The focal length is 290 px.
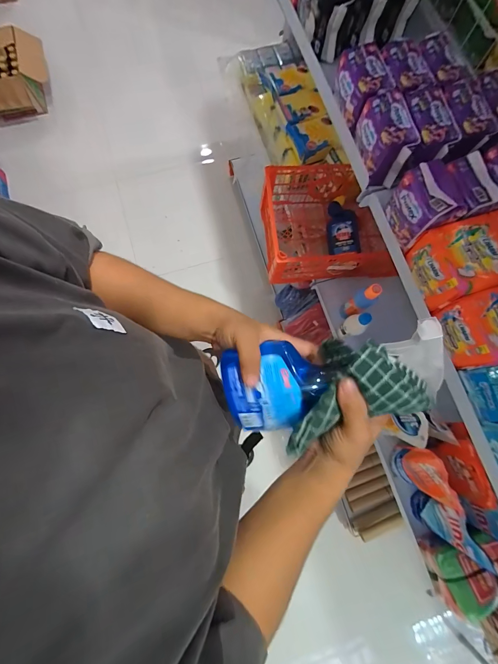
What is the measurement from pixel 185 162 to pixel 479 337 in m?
1.61

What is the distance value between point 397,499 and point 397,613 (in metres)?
0.76

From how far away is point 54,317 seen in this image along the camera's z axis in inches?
7.21

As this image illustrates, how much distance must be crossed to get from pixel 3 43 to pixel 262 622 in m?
2.57

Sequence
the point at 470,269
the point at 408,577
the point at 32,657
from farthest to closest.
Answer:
the point at 408,577, the point at 470,269, the point at 32,657

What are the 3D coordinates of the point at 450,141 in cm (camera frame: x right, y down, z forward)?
(31.1, -29.4, 44.0)

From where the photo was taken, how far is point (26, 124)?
67.45 inches

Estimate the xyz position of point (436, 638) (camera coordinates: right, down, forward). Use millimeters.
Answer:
(818, 1341, 1250)

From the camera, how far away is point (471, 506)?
0.64 m

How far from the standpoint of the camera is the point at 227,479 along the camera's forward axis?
1.023ft

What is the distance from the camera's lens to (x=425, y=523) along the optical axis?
0.71 metres

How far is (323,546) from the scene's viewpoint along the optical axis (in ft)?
5.63

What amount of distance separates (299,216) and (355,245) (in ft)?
0.70

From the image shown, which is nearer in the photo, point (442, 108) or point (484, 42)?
point (442, 108)

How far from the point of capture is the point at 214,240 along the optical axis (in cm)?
156.5

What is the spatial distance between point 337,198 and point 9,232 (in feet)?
2.92

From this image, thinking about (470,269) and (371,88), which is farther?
(371,88)

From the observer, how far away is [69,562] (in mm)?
141

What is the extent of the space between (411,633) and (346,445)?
1.69m

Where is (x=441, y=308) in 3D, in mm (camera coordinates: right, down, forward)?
(288, -36, 428)

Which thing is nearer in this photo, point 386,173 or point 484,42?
point 386,173

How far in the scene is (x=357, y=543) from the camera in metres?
1.67

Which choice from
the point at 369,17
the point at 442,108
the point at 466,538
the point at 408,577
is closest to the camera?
the point at 442,108
